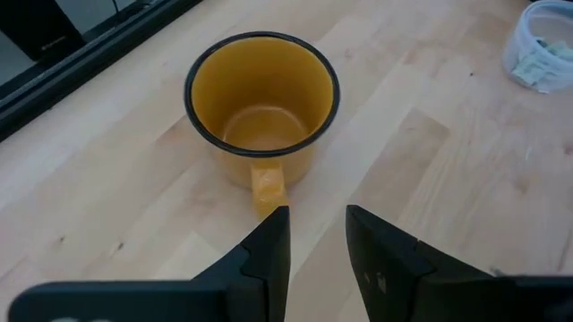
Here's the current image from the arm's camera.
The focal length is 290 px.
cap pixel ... can't see any cap
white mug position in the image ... not in the image
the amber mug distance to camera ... 30.3cm
